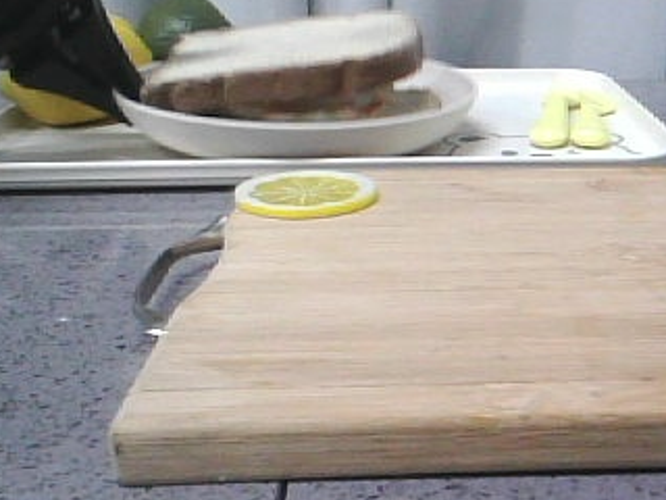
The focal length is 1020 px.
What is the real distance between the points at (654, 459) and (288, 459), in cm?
9.1
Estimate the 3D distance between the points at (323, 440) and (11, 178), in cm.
31.5
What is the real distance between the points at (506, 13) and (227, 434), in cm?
66.9
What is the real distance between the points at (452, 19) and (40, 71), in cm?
37.6
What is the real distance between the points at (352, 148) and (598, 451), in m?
0.283
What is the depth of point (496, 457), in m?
0.257
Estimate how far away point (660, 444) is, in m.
0.256
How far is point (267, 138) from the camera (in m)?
0.483
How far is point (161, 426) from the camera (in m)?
0.250
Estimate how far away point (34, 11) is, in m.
0.487
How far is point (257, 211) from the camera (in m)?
0.397
